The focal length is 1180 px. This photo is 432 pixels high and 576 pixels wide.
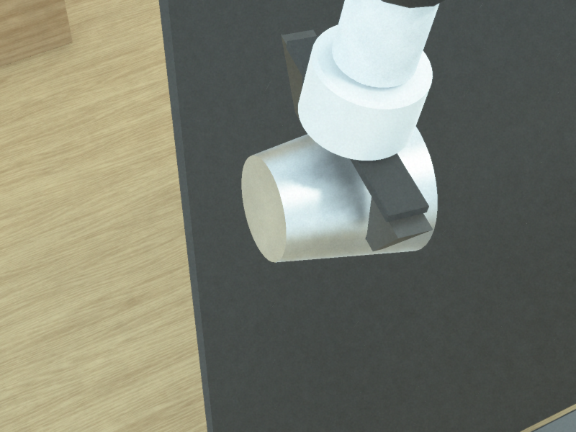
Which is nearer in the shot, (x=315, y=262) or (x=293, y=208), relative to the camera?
(x=293, y=208)

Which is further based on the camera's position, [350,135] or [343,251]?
[343,251]

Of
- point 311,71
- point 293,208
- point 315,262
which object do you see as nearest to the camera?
point 311,71

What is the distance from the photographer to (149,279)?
2025 millimetres

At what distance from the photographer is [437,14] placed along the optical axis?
3.372 ft

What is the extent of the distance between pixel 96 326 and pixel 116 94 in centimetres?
54.8

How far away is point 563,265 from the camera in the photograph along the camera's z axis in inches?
58.88

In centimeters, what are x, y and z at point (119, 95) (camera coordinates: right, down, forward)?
(-32.9, -23.6, 231.1)

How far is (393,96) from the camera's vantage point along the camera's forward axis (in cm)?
57.1

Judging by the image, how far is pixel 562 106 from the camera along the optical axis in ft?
4.04

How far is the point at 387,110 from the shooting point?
0.57m

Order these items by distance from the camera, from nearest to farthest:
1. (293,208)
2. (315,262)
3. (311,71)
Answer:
(311,71) < (293,208) < (315,262)

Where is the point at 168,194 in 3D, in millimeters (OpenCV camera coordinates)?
(-217, -40, 2148)

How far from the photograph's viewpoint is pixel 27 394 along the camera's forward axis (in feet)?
6.17

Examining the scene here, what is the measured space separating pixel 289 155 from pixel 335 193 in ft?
0.11

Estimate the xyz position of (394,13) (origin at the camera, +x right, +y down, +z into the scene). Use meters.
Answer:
(0.048, -0.092, 0.533)

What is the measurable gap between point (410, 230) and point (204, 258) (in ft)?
1.81

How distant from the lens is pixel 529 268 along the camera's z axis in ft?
4.78

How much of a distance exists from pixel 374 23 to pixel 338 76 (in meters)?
0.04

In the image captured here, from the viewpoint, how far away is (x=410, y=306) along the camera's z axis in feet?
4.52

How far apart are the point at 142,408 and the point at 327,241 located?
4.222 feet

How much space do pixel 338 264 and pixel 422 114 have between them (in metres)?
0.20
